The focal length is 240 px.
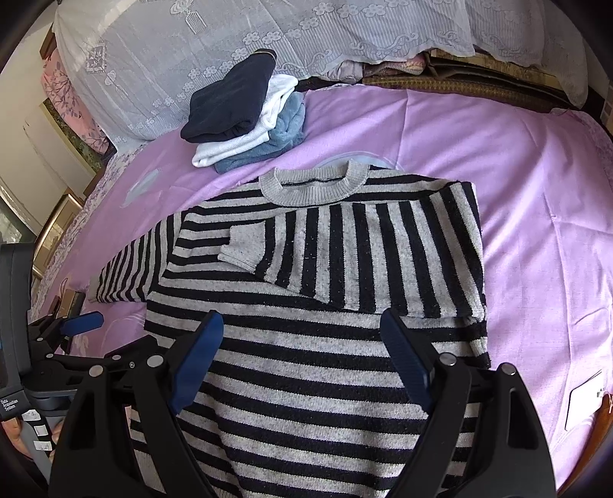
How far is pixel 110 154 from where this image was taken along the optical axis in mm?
830

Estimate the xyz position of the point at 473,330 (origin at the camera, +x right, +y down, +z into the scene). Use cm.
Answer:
(15.0, 7.0, 15.9)

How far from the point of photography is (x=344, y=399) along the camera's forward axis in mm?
172

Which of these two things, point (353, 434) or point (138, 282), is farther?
point (138, 282)

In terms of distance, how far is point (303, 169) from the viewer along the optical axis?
1.175 feet

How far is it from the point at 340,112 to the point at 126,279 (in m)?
0.503

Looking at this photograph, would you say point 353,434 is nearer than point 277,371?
Yes

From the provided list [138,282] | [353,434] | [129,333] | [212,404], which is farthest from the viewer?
[138,282]

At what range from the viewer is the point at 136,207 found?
47.3 centimetres

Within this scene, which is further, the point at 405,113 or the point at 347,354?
the point at 405,113

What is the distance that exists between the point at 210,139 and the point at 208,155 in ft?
0.102

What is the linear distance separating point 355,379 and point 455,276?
0.133m

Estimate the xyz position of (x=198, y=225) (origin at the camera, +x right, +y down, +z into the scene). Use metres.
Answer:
(-0.164, -0.040, 0.344)

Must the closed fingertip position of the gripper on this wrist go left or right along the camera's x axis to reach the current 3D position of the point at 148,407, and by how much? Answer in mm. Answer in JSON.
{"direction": "left", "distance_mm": 48}

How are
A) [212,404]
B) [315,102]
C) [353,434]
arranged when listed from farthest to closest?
[315,102], [212,404], [353,434]

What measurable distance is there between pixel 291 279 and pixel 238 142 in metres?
0.272

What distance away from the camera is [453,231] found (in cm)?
21.1

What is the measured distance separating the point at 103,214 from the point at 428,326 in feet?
2.896

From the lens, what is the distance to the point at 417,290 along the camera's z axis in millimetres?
200

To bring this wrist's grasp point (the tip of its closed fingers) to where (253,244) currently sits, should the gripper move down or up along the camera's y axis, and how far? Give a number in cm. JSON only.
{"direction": "up", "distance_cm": 4.4}

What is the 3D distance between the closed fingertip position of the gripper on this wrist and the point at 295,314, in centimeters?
10.0

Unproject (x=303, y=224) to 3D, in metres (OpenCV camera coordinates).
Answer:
(0.000, -0.031, 0.278)

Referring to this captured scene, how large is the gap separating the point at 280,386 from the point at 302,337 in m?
0.052

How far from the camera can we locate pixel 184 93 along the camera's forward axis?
23.94 inches

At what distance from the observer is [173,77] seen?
54.7cm

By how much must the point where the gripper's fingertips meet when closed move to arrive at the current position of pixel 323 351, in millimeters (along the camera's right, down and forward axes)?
(18, 54, 69)

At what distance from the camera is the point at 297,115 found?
40.8cm
